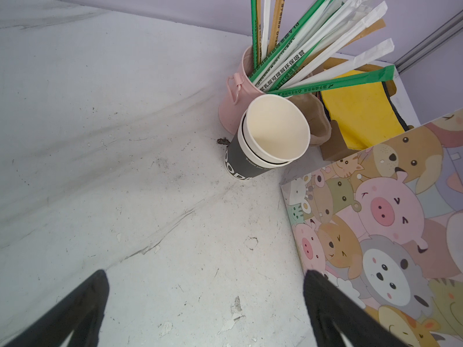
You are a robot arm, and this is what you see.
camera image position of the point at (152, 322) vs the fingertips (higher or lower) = lower
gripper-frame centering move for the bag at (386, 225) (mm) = right: 192, down: 53
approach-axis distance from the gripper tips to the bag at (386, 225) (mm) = 97
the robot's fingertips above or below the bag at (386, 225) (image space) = below
